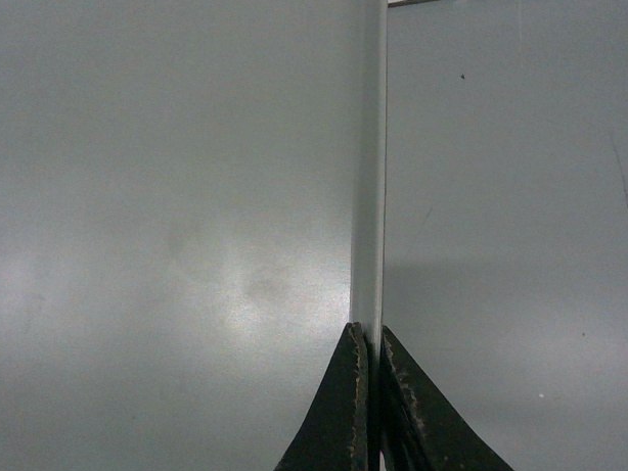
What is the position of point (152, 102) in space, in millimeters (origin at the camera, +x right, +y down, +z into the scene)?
(-55, -46, 142)

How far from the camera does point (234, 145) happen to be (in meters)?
0.130

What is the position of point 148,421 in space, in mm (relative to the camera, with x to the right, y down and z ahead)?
(-46, 52, 113)

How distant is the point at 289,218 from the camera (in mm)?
119

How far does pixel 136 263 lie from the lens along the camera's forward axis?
12.5 centimetres

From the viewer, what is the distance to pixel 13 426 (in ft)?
0.404

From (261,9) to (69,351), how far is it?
0.126 m

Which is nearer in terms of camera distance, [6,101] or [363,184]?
[363,184]

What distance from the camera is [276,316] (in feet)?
0.373

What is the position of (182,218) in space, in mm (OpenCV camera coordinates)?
(-40, -5, 127)

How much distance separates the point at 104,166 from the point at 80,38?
0.057 m

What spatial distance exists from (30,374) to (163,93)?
0.099 metres

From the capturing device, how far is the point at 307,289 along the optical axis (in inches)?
4.44

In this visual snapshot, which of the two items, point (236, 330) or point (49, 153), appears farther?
point (49, 153)

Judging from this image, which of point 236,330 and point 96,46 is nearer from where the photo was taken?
point 236,330

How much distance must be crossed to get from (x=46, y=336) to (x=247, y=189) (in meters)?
0.077

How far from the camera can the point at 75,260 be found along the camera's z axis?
13.1 centimetres

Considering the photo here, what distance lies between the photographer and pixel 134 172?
136mm

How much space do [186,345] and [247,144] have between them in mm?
63

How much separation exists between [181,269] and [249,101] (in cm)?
5.7

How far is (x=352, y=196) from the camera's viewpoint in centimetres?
11.7
